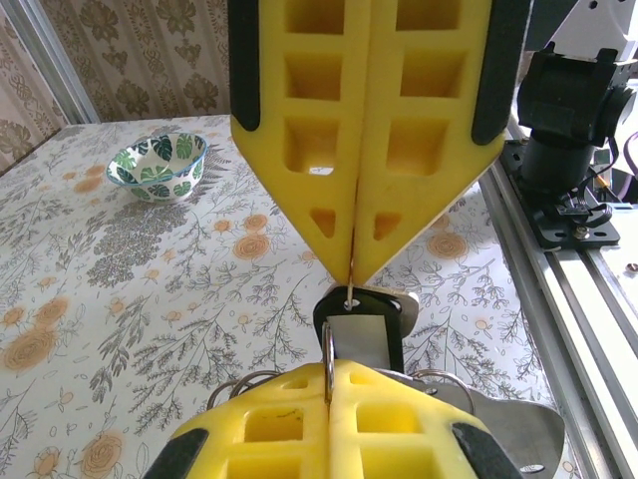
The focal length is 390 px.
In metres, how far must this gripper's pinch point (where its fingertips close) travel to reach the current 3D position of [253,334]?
0.25

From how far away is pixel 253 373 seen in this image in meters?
0.23

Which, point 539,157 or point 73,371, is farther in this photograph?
point 539,157

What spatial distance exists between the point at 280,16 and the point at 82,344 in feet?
1.21

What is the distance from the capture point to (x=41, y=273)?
1.378ft

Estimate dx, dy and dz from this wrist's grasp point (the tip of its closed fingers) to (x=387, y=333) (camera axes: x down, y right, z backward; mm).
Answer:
(-10, 15, -6)

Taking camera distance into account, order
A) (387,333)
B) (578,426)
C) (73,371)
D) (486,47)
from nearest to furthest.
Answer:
(486,47) → (387,333) → (578,426) → (73,371)

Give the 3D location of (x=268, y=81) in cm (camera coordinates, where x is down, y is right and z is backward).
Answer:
(-2.9, -1.0, -7.0)

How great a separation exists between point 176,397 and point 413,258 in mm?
239

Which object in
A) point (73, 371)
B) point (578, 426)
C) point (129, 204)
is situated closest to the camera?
point (578, 426)

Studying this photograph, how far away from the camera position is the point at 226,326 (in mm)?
341

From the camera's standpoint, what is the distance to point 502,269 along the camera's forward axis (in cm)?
35.7

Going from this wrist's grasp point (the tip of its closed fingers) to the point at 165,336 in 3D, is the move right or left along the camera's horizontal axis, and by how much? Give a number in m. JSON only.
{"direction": "left", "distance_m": 0.139}

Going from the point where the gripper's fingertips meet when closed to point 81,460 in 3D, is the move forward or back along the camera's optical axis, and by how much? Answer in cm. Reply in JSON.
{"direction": "forward", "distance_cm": 17.4}

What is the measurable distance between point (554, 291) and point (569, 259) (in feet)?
0.15

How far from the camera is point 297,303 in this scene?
352mm

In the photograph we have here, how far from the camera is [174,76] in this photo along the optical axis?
0.71 metres

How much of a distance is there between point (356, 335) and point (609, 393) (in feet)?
0.86

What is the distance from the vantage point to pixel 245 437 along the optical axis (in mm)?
68

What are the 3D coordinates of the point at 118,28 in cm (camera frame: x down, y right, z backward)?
(-36.5, -35.3, -66.3)

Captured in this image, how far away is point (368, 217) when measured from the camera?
2.89 inches

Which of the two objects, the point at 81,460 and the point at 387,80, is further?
the point at 81,460

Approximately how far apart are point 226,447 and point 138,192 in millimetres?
452

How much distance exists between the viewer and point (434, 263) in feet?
1.22

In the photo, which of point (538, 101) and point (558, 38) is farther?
point (538, 101)

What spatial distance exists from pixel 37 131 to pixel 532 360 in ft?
2.72

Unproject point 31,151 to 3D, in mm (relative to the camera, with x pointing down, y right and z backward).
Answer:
(-156, -511, -674)
